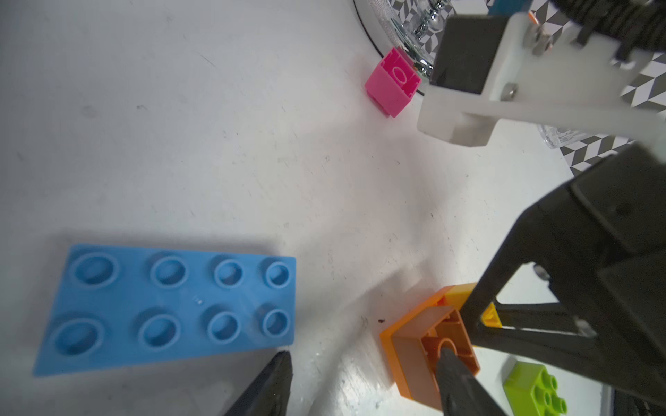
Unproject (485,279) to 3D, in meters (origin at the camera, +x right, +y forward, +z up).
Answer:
(0.063, 0.112, -0.025)

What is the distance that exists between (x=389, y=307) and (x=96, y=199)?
13.7 cm

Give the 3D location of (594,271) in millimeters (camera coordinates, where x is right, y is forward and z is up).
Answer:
(74, 72, -14)

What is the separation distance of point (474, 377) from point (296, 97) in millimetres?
154

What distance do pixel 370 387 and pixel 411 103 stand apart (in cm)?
20.6

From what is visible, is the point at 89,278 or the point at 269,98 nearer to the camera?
the point at 89,278

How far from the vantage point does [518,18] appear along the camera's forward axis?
8.3 centimetres

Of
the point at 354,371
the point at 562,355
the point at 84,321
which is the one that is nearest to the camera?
the point at 84,321

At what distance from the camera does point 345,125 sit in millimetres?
158

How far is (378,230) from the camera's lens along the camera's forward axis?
149 mm

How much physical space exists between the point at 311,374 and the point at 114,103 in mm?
135

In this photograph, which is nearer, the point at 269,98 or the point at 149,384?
the point at 149,384

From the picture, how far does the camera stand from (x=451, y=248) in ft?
0.601

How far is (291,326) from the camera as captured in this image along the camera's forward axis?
0.091 metres

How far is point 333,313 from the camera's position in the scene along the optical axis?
0.119 m

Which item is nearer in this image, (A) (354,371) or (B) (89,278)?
(B) (89,278)

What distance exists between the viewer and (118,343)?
0.066 metres

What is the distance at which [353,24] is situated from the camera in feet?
0.636

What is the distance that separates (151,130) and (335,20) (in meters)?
0.157

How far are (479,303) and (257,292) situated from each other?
0.106 metres

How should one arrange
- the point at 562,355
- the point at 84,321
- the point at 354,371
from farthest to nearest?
1. the point at 354,371
2. the point at 562,355
3. the point at 84,321

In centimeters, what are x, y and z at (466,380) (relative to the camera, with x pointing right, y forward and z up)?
(3.5, 7.3, -4.6)

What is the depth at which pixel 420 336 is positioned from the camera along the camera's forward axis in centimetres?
10.8
